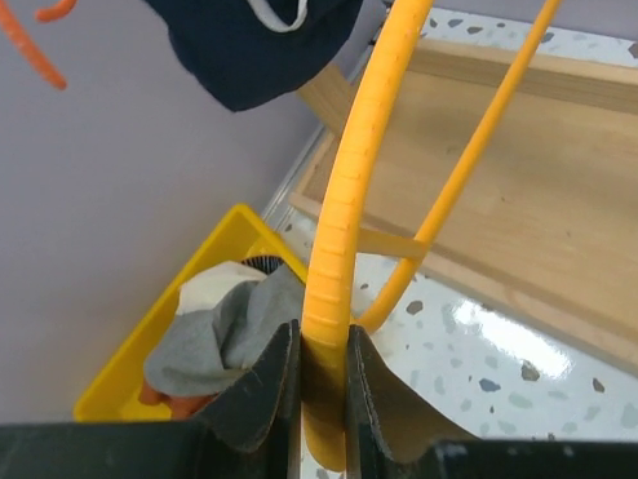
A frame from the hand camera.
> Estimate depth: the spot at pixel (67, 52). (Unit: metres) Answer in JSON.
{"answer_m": 0.509}
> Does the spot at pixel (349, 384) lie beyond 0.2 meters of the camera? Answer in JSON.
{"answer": false}
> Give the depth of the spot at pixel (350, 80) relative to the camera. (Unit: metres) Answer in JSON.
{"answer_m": 0.735}
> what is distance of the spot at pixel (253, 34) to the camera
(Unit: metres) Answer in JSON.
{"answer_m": 0.387}
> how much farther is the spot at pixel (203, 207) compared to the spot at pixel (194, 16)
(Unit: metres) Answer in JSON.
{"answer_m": 0.335}
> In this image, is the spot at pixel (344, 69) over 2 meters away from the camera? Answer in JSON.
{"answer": false}
